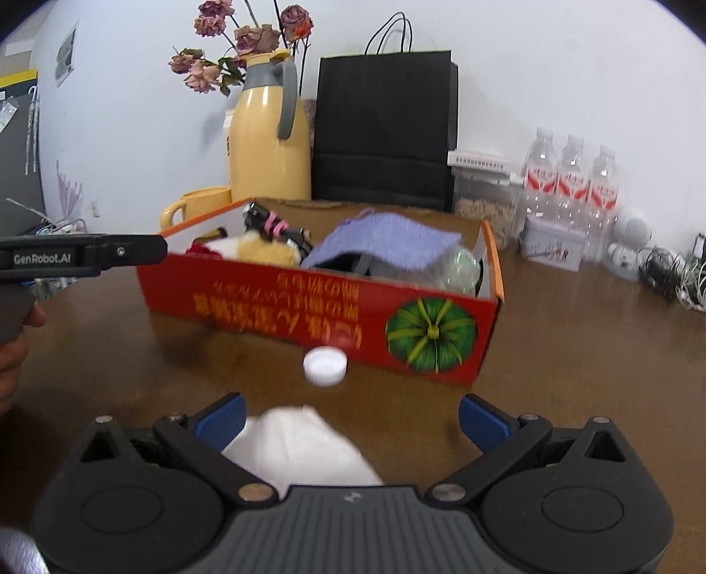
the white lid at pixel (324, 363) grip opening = 30 mm.
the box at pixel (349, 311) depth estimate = 218 mm.
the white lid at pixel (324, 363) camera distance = 224 mm.
